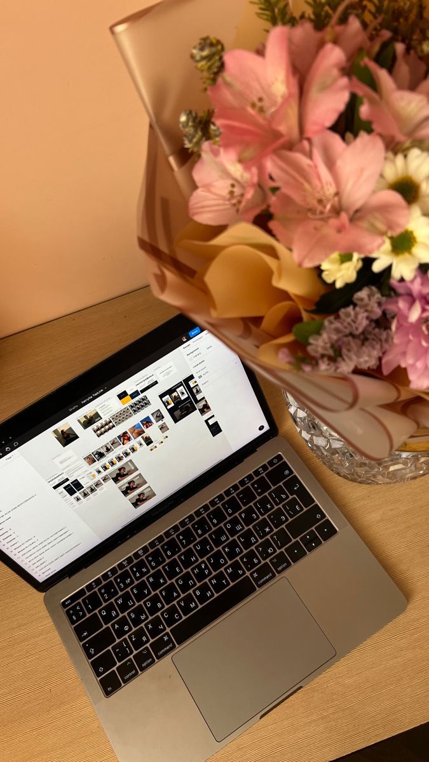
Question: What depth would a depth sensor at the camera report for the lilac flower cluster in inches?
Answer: roughly 17.6 inches

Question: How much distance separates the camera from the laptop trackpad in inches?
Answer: roughly 27.7 inches

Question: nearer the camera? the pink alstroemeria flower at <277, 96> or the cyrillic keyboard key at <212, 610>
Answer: the pink alstroemeria flower

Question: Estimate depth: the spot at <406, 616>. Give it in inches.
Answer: roughly 27.8 inches

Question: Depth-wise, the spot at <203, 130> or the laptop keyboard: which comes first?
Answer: the spot at <203, 130>

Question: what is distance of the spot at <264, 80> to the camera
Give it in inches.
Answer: roughly 17.1 inches

